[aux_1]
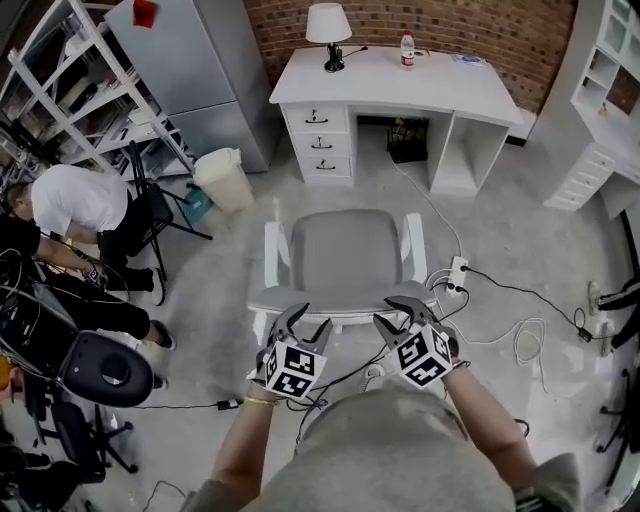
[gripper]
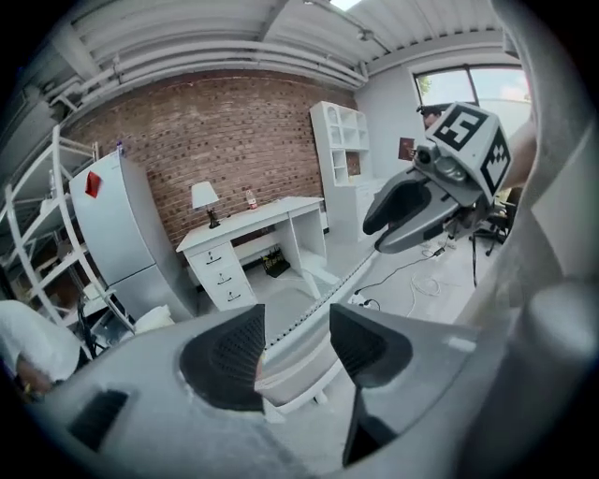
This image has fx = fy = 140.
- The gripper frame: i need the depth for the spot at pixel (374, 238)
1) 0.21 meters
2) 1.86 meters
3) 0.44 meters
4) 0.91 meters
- 2
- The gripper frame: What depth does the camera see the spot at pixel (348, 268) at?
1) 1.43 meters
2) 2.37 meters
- 1
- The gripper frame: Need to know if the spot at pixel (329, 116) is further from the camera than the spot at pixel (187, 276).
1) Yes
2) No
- 1
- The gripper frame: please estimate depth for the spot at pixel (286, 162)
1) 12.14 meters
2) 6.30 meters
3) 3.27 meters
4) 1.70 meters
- 4
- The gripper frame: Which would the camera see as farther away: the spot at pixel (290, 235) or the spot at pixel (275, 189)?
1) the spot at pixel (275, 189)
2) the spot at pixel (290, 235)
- 1
